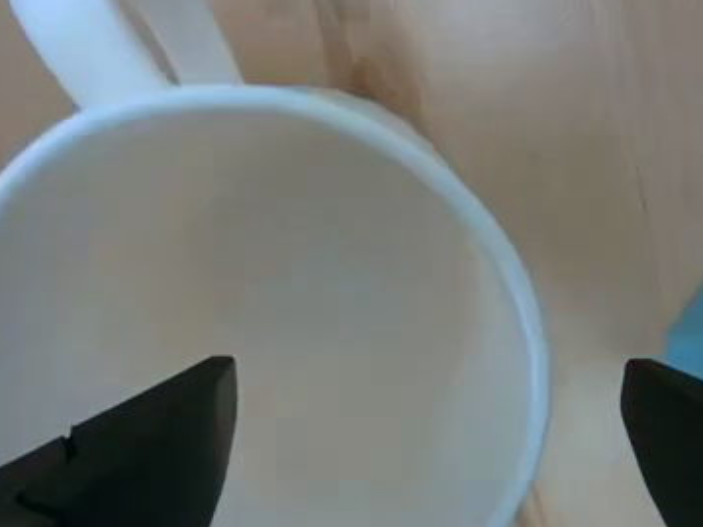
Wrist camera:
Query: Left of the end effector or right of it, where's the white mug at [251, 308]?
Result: left
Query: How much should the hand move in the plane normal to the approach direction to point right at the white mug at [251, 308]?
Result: left: 0.050 m, down: 0.023 m
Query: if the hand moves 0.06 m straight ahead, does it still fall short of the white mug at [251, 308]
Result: yep
